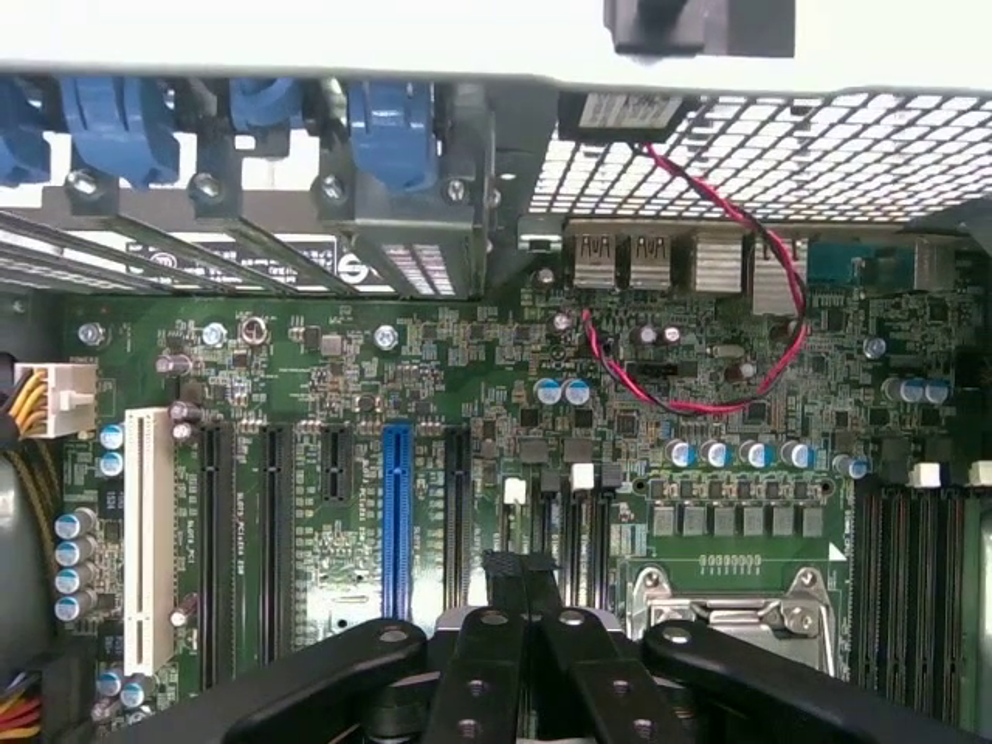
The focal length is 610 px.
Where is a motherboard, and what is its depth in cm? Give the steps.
Pixel: (363, 445)
Edge pixels: (65, 499), (973, 455)
Size in the image = √((973 - 65)² + (499 - 455)²) = 909 px
Real size ≈ 32.2 cm
Distance from the camera = focal length · real size / size in the image = 610 · 32.2 / 909 = 21.6 cm
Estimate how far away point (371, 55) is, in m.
0.060
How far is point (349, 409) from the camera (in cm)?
21.1
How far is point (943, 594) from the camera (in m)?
0.216
